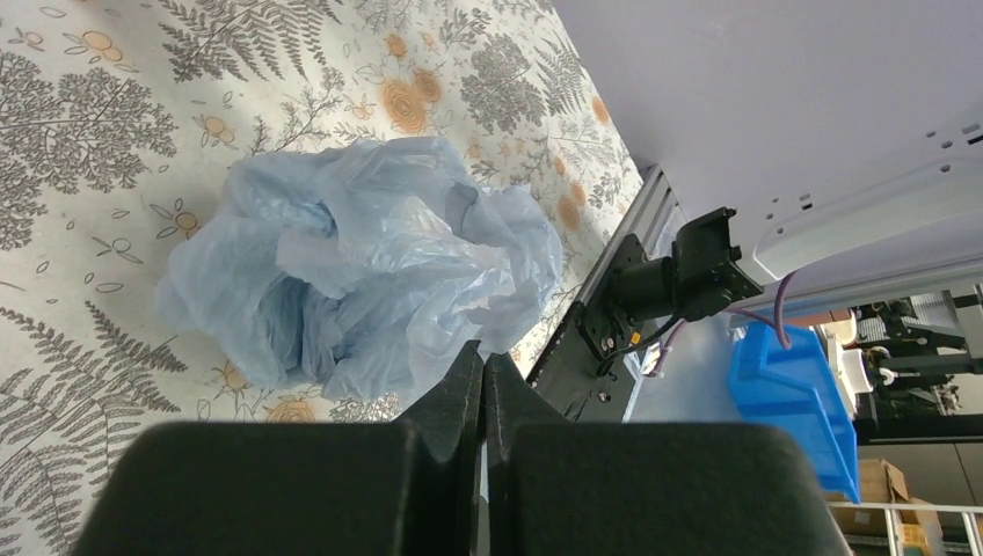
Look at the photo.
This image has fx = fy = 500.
Operator: Consider the thin pale-blue plastic bag located at 359,263. Is the pale floral-print cloth located at 158,87 to its right or its left in the image?
Robot: Left.
Operator: Would you say the thin pale-blue plastic bag located at 359,263 is wider than 7.9 cm?
Robot: Yes.
Operator: Would carrying the pale floral-print cloth located at 158,87 to the thin pale-blue plastic bag located at 359,263 move it farther from the camera or closer to the camera?
Robot: Closer.
Operator: With the thin pale-blue plastic bag located at 359,263 as the fixed target, is the pale floral-print cloth located at 158,87 moved down or up in the image?
Robot: Down.
